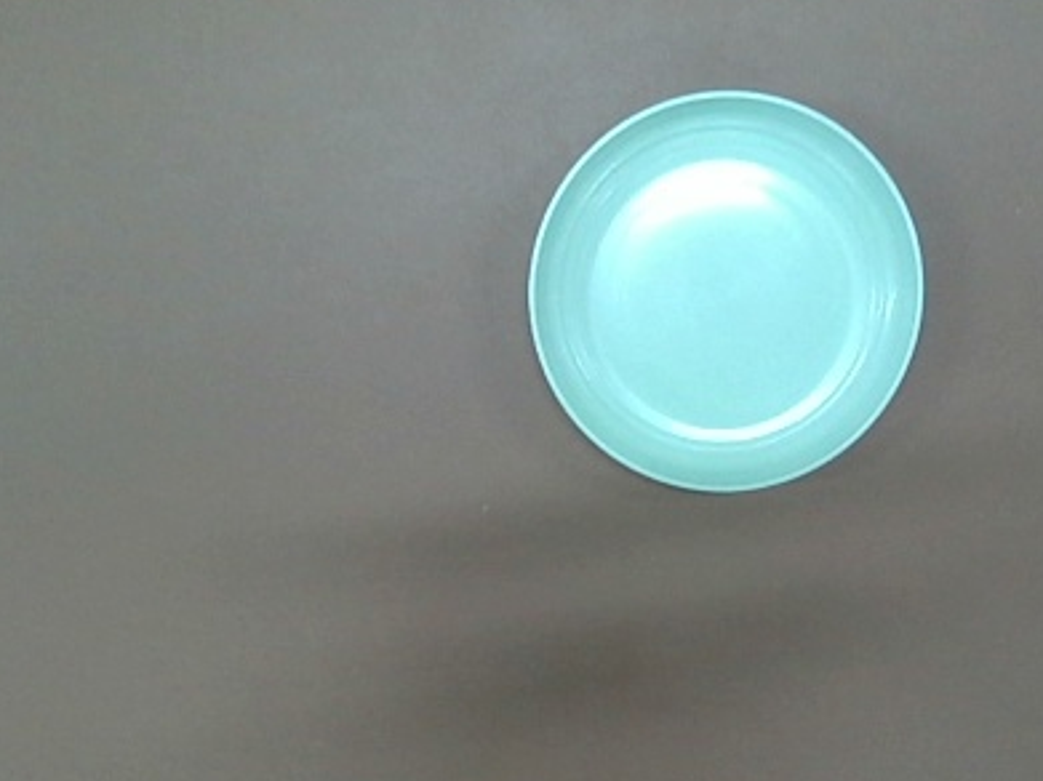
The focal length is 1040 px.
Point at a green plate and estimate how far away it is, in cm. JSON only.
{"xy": [729, 294], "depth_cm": 53.4}
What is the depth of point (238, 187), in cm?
52.4
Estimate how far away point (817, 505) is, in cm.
56.4
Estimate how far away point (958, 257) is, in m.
0.539
